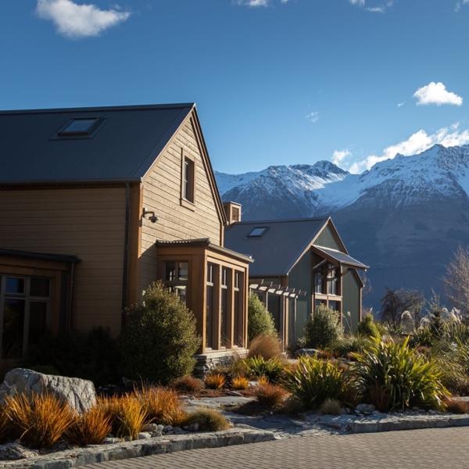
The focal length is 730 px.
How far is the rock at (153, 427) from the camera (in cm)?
1037.5
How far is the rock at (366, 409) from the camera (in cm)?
1296.5
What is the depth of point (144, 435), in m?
9.992
